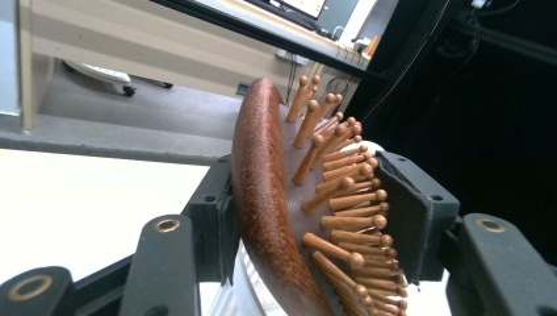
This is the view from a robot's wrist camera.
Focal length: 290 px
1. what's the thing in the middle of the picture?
it's a brown brush with lots of ball-tipped wooden bristles.
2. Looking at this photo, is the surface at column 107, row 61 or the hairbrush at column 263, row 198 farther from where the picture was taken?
The surface at column 107, row 61
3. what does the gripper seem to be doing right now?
it seems to be holding a hairbrush between its fingers, maybe to move it somewhere.
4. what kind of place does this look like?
it looks like an office or lab, with a pale tabletop up close and a desk in the background.
